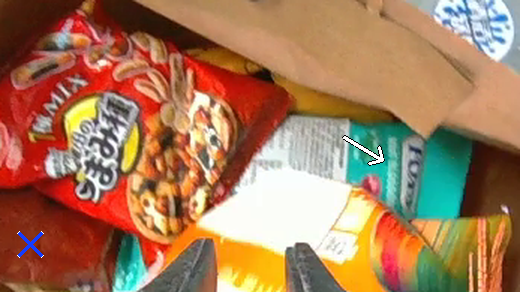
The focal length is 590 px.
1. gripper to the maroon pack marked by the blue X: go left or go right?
left
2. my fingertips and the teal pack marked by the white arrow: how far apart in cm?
15.8 cm
